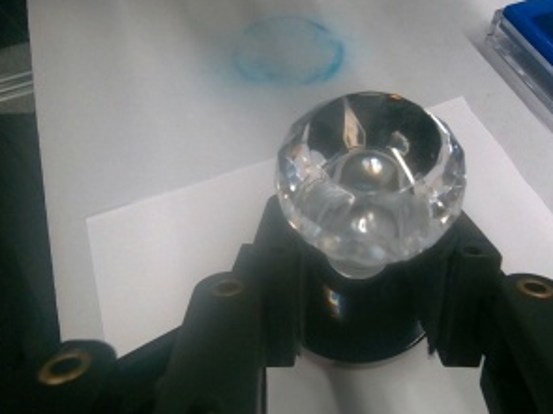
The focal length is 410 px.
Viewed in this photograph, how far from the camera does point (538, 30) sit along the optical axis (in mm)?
150

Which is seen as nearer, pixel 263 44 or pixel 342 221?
pixel 342 221

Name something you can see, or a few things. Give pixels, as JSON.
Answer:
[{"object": "stamp", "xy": [368, 171]}]

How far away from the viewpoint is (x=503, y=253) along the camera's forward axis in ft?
0.40

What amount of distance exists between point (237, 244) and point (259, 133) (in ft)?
0.15

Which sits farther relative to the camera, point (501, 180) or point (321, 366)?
point (501, 180)

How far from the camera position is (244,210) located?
5.58 inches

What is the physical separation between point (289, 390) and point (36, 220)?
161 mm

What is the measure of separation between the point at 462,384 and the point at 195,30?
0.18m

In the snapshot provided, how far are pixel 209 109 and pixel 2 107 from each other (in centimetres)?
117.8

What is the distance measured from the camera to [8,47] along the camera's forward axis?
4.030 feet

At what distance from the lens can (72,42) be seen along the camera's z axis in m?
0.20

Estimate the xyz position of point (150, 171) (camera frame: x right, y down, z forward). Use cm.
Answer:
(-4.5, -1.3, 15.5)

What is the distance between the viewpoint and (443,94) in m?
0.16

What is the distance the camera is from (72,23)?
0.20 meters

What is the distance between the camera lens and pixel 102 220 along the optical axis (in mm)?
147

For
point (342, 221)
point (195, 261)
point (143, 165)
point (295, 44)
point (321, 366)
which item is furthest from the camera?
point (295, 44)

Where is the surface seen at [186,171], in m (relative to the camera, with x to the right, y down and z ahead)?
(-0.032, -0.013, 0.153)
